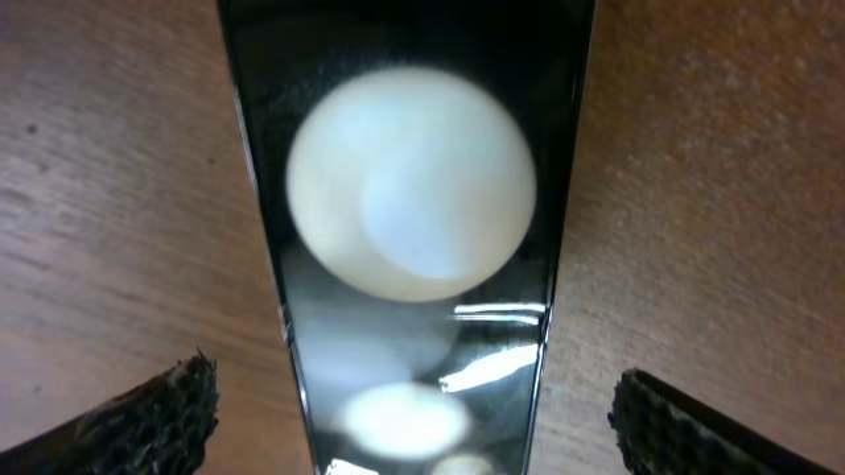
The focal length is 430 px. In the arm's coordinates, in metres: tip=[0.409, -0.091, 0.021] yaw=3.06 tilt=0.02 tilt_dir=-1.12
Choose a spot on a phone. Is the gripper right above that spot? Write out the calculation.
Phone: pixel (417, 371)
Where the gripper would land: (421, 320)
Error right in the picture: about -0.001 m
Error up in the picture: about -0.019 m
Picture right, in the arm's axes = (cos(yaw), sin(yaw)) = (cos(3.06), sin(3.06)) = (-0.997, 0.082)
Picture up, in the arm's axes = (-sin(yaw), cos(yaw)) = (-0.082, -0.997)
Move = error right * picture right + error up * picture up = -0.001 * (-0.997, 0.082) + (-0.019) * (-0.082, -0.997) = (0.003, 0.019) m
Target = tip + move = (0.409, -0.091) + (0.003, 0.019) = (0.412, -0.072) m
Distance to move = sqrt(0.003^2 + 0.019^2) = 0.019 m
Lined up (within 0.02 m)? 0.019 < 0.02, so yes
